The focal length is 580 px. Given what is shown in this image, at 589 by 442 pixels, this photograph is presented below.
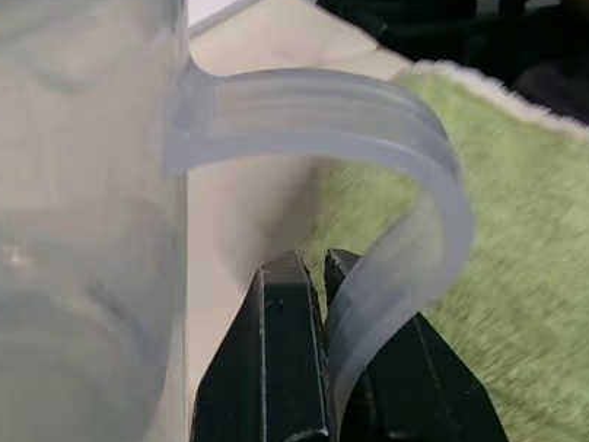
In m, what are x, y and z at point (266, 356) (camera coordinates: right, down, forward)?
(-0.003, 0.016, 0.065)

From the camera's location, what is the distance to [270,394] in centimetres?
6.2

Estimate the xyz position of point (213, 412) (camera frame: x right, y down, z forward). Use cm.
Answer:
(-0.9, 2.1, 6.1)

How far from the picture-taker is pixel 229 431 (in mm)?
59

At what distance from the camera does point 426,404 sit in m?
0.064

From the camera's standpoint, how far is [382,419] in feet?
0.204

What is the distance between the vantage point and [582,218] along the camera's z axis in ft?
0.599

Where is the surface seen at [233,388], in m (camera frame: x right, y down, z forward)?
(-0.007, 0.019, 0.063)

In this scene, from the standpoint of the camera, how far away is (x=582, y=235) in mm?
179

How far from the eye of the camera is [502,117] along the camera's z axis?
0.673 feet

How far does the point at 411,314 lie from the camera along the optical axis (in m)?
0.073

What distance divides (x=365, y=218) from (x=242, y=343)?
10.4 cm

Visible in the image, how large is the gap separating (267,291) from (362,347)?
0.54 inches

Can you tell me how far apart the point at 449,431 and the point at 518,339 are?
105 millimetres

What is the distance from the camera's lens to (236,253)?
19.1cm
